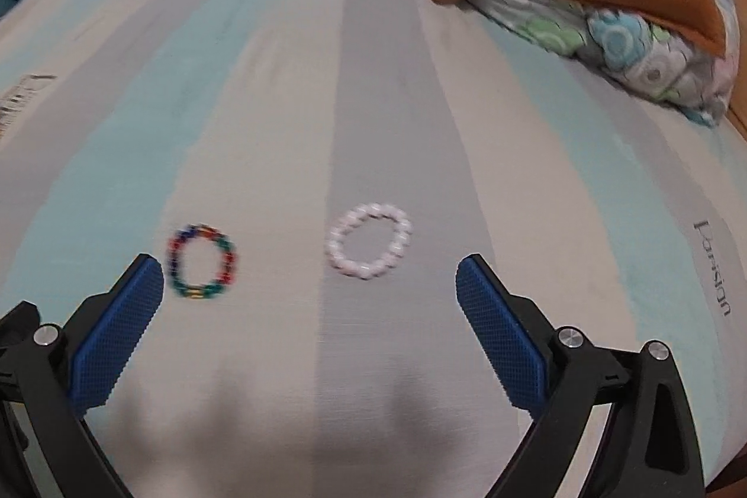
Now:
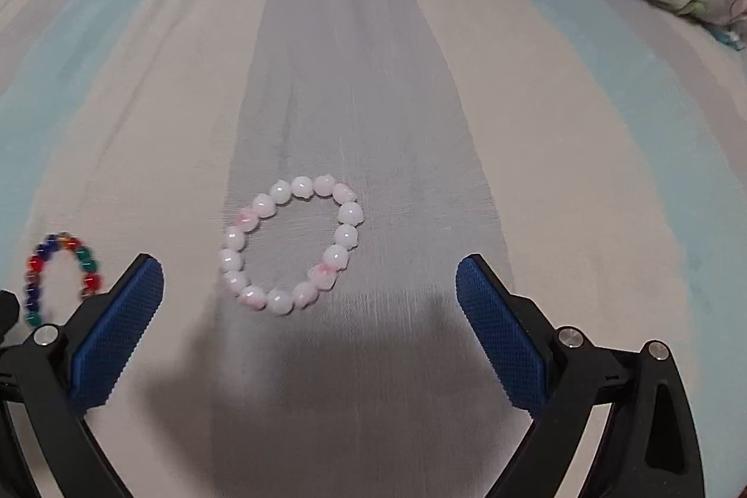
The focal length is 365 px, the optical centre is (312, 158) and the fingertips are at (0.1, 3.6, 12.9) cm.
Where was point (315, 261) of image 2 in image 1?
[385, 250]
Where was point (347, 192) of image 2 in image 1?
[402, 213]
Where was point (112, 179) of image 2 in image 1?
[239, 192]
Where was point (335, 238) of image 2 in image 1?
[396, 239]
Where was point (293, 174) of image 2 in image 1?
[369, 200]
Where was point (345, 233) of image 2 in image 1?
[402, 236]
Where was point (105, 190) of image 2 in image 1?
[234, 198]
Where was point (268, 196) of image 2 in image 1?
[354, 212]
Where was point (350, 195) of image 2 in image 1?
[404, 215]
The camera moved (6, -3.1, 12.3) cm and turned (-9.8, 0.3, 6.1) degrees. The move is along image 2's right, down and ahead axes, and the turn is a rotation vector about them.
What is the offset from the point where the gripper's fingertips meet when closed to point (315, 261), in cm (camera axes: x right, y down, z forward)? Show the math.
In image 1: (385, 250)
Lens distortion: small
With the camera's turn undone = (385, 250) rotated by (9.8, -0.3, -6.1) degrees = (387, 178)
Shift in y = 178 − 261 = -83 px
Pixels from centre = 178 − 158 = 20 px
Depth = (focal length × move down − pixels from centre × move ahead) ÷ shift = (365 × (-3.1) − 20 × 12.3) ÷ (-83) = (-1131.5 − 246) ÷ (-83) = -1377.5 ÷ (-83) = 16.6 cm
Right of the camera = (x − centre x) × depth ÷ focal length = (315 − 312) × 16.6 ÷ 365 = 0.1 cm
Down from the camera = (y − centre y) × depth ÷ focal length = (261 − 158) × 16.6 ÷ 365 = 4.7 cm
From the fingertips = (right, down, depth) − fingertips = (0.1, 4.7, 16.6) − (0.1, 3.6, 12.9) = (0.0, 1.1, 3.7) cm
Between the fingers? no
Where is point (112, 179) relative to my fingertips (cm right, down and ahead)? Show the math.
In image 1: (239, 192)
Lens distortion: too large to triangulate
Depth by eye ≈ 20.8 cm
Right of the camera ≈ -12.8 cm
Down from the camera ≈ 1.3 cm
From the fingertips = (right, down, depth) − fingertips = (-12.8, 1.3, 20.8) − (0.1, 3.6, 12.9) = (-12.9, -2.3, 7.9) cm
Between the fingers? no
